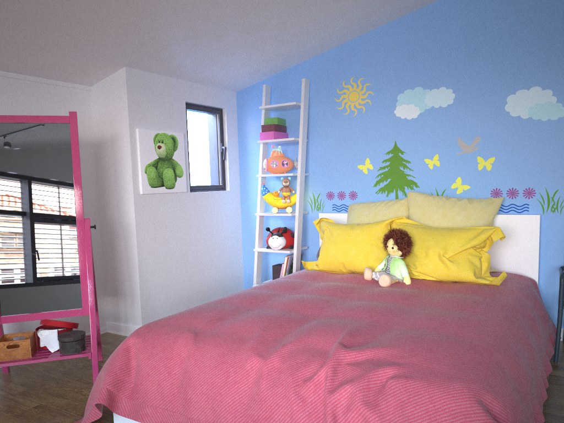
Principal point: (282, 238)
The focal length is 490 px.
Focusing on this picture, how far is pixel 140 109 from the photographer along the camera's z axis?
333 centimetres

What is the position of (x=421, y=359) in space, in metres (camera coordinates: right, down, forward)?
(0.47, 0.41, 1.64)

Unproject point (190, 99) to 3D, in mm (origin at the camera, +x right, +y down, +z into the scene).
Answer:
(-703, -1065, 3739)

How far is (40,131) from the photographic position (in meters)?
2.67

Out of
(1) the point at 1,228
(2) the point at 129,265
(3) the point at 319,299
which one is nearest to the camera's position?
(3) the point at 319,299

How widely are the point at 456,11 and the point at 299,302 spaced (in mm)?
2273

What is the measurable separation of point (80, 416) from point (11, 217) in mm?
1131

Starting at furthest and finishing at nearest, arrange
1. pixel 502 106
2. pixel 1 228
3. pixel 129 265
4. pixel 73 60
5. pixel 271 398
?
pixel 129 265 > pixel 502 106 > pixel 73 60 > pixel 1 228 > pixel 271 398

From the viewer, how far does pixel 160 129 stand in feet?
11.4

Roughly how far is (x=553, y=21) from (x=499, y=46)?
1.04 ft

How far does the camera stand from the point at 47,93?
10.3 feet

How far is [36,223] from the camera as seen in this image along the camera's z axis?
2.67 m

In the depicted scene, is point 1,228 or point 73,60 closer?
point 1,228

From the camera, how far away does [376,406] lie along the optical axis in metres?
1.48

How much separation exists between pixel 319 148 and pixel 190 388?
246cm

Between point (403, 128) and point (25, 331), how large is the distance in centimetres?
288

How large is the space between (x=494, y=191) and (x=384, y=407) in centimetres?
223

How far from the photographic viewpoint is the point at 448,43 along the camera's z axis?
3.28 meters

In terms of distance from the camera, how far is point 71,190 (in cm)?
272

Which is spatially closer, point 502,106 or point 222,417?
point 222,417

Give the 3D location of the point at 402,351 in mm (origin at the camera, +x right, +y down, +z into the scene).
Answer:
(421, 395, 1700)

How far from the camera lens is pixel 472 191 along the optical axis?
10.8ft

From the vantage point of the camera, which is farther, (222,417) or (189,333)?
(189,333)
